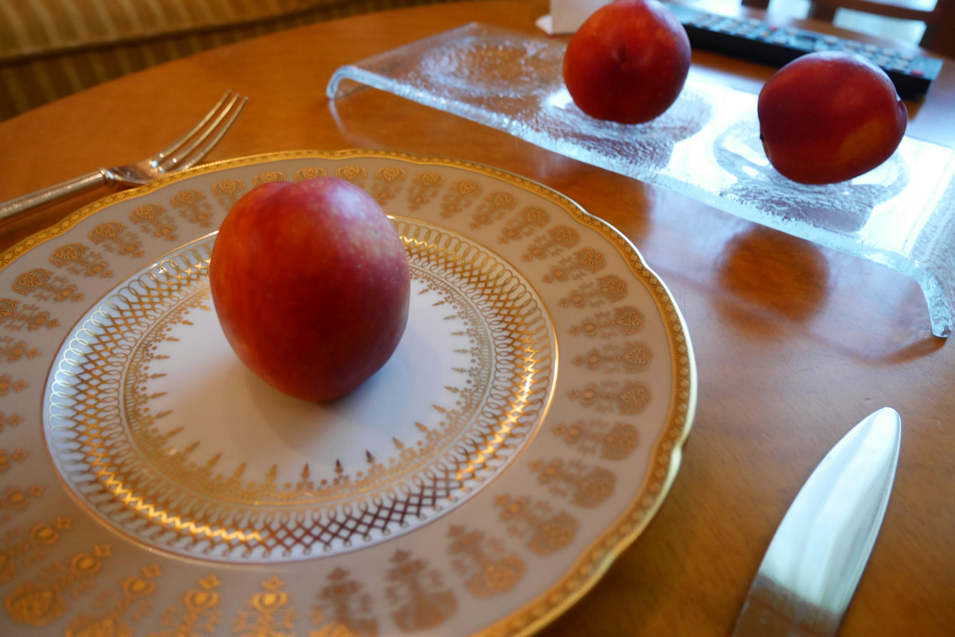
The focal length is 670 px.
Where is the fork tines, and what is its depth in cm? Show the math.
Pixel: (200, 136)
Edges: (160, 171), (247, 97)
Size in pixels = √((247 − 160)² + (171 − 97)²) = 114 px
Actual size ≈ 5.4 cm
Depth = focal length × actual size ÷ size in pixels = 670 × 5.4 ÷ 114 = 31.7 cm
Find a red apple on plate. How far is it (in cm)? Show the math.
Pixel: (310, 286)
Edges: (287, 182), (335, 396)
Size in pixels = √((335 − 287)² + (396 − 182)²) = 219 px
Actual size ≈ 5.8 cm
Depth = focal length × actual size ÷ size in pixels = 670 × 5.8 ÷ 219 = 17.7 cm
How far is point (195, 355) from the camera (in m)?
0.204
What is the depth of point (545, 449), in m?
0.168
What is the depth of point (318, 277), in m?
0.171
